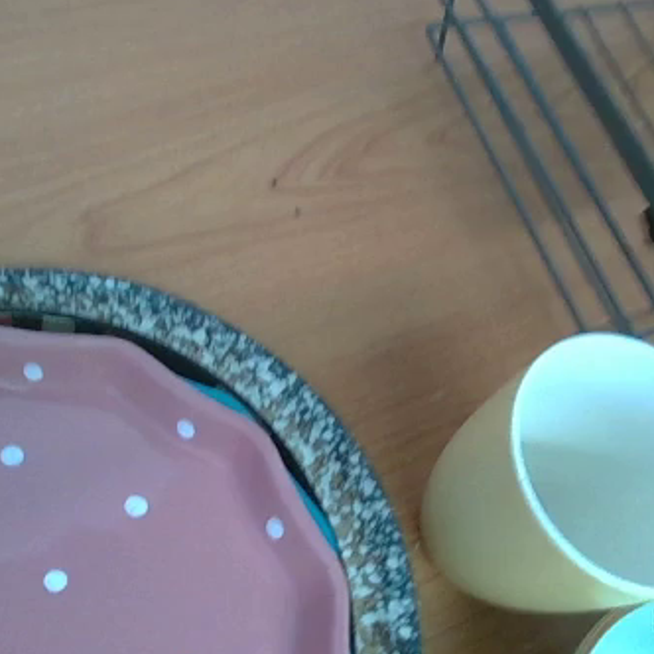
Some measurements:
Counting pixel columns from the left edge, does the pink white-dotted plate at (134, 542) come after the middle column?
no
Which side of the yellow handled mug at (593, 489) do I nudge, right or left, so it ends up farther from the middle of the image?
left
